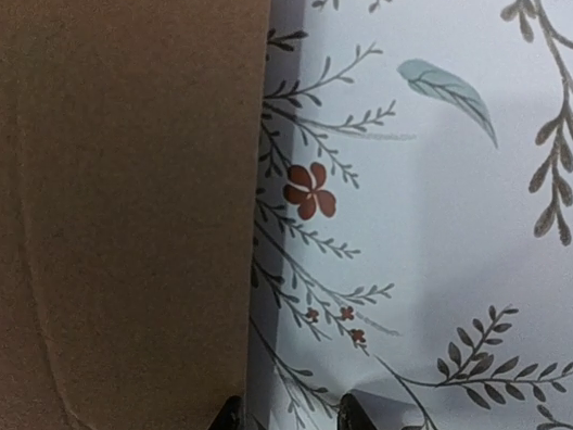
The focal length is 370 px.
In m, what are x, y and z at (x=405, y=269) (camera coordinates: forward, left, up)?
(0.078, -0.026, -0.012)

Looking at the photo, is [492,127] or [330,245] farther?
[330,245]

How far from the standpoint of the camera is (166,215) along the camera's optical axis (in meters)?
0.071

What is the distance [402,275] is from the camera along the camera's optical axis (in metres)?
0.079

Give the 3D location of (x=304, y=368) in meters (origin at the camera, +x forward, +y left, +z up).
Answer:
(0.098, -0.005, -0.043)

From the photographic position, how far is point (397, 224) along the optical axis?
77 mm

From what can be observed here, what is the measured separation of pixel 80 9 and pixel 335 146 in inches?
2.33

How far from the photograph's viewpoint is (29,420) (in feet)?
0.195

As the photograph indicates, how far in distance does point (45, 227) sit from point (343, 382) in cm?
8.1

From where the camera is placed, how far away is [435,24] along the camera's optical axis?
0.065m

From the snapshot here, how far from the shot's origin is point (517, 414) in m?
0.067

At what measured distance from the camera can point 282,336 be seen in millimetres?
100

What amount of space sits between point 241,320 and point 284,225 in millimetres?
27

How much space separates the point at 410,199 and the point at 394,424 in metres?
0.060

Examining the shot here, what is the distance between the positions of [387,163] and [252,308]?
0.057 metres

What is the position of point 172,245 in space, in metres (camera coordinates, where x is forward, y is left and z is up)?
(0.074, 0.024, -0.006)

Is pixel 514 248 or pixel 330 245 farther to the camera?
pixel 330 245

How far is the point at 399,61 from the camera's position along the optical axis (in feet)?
0.231

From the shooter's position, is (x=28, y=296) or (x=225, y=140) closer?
(x=28, y=296)

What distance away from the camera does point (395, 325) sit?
3.21 inches

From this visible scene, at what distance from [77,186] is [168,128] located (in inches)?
0.80
